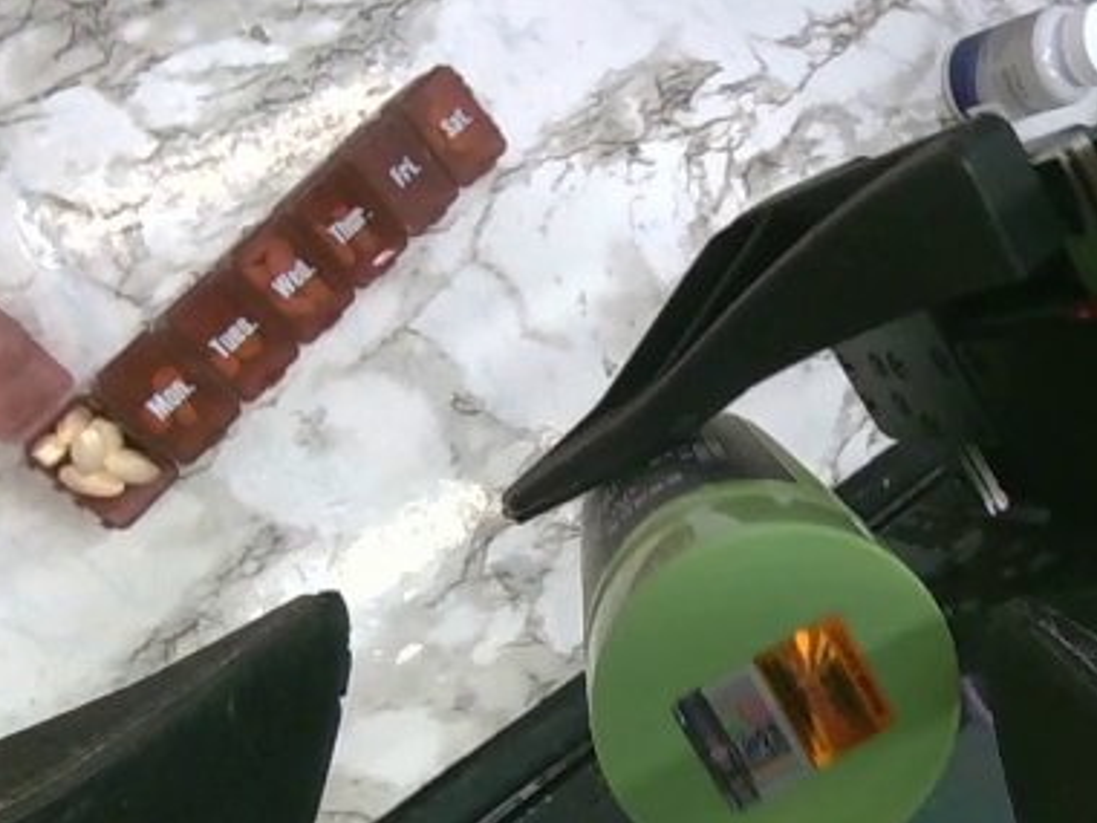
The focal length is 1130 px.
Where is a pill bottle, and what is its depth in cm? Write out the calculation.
Pixel: (772, 659)
Opposite edges: (598, 751), (901, 567)
Span in pixels = √((901 − 598)² + (751 − 567)²) = 354 px
Physical span ≈ 4.6 cm
Depth = focal length × physical span ÷ span in pixels = 1130 × 4.6 ÷ 354 = 14.7 cm
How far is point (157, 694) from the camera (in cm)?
10.3
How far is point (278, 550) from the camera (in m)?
0.405
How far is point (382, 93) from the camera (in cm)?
42.6
